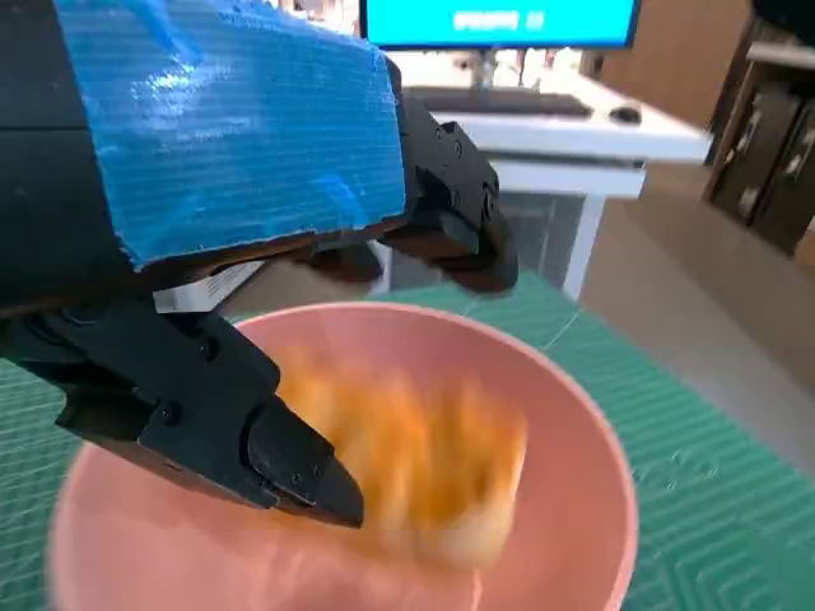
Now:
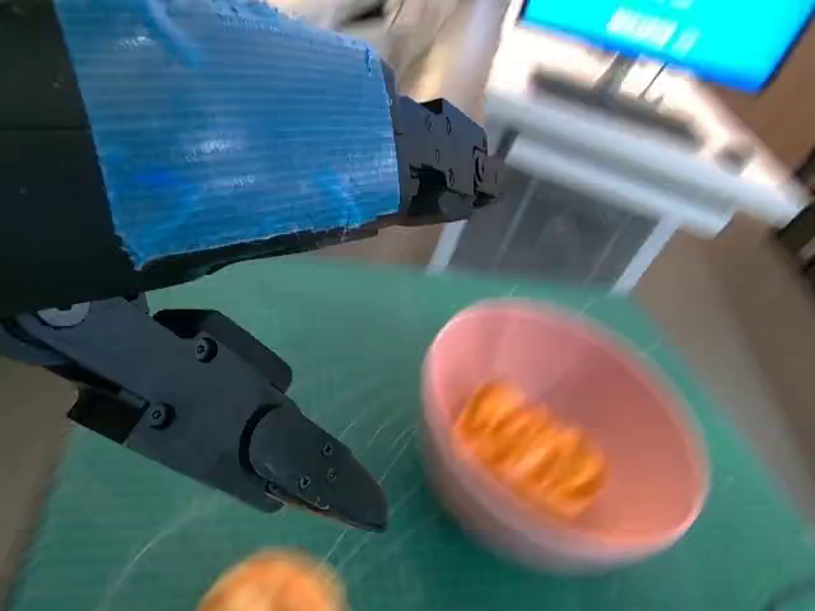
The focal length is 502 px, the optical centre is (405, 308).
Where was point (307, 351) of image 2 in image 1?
[63, 458]
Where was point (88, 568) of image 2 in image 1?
out of view
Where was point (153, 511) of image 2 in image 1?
out of view
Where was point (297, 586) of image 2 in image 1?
out of view
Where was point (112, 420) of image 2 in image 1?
on the gripper
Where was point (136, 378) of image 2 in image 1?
on the gripper
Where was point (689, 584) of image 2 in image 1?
out of view
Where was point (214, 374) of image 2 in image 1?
on the gripper
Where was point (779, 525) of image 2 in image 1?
out of view
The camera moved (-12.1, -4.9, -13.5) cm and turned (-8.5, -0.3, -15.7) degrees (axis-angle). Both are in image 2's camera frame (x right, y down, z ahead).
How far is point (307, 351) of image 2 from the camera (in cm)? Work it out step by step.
Match in image 1: (63, 458)
Lens distortion: small
Without the rotation = (63, 458) rotated by (8.5, 0.3, 15.7) degrees = (56, 286)
Shift in x = 56 − 307 = -251 px
Pixels from centre = 56 − 405 = -349 px
Depth = (focal length × move right − pixels from centre × move ahead) / shift = (502 × (-12.1) − (-349) × (-13.5)) / (-251) = (-6074.2 − 4711.5) / (-251) = -10785.7 / (-251) = 43.0 cm
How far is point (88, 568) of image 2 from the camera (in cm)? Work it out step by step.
Match in image 1: out of view, so can't triangulate
Depth ≈ 26.6 cm
